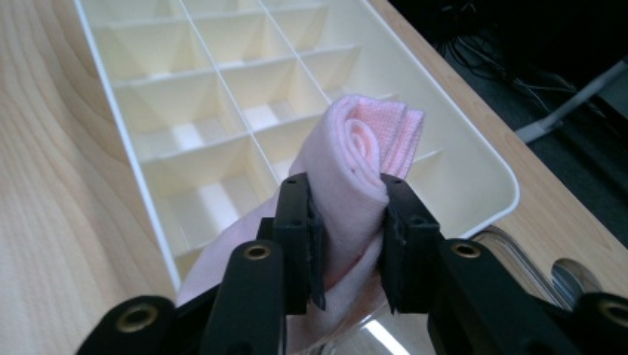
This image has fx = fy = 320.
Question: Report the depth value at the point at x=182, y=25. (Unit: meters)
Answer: Approximately 0.240 m

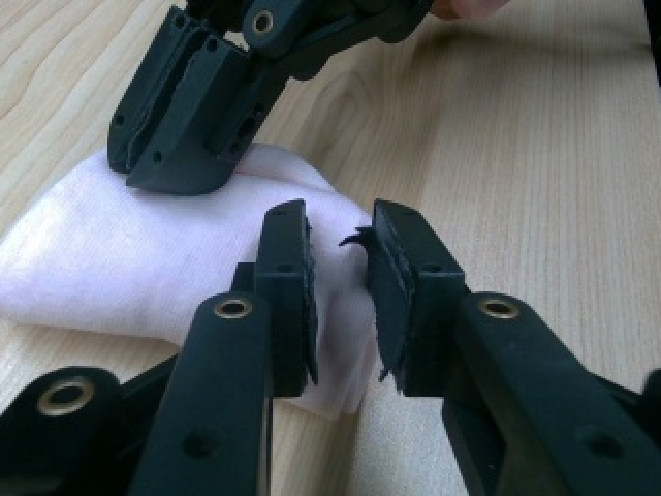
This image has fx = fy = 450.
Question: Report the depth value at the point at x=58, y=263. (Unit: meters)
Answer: Approximately 0.096 m

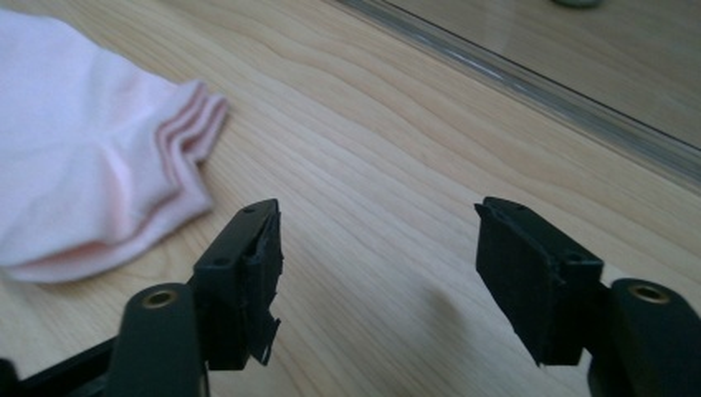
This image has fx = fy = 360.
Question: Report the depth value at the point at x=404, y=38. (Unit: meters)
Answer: Approximately 0.197 m

